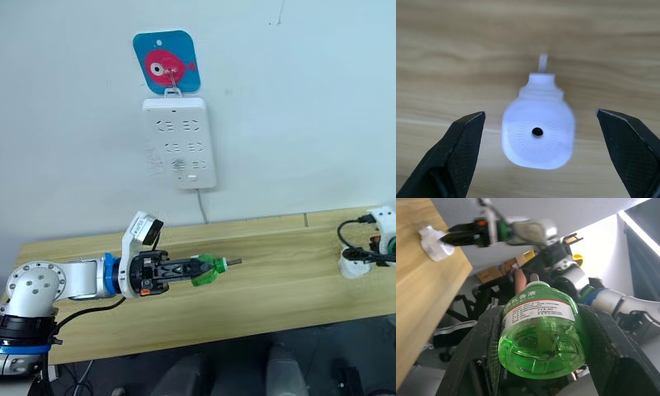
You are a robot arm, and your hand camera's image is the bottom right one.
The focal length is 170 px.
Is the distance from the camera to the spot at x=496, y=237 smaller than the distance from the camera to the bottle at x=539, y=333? Nope.
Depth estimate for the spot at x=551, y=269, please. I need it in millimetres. 377 millimetres.
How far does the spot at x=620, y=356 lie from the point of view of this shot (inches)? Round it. 2 inches.
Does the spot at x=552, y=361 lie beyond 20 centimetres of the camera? Nope.
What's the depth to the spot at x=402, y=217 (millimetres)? 348 millimetres.
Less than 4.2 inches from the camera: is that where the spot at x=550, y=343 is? Yep.
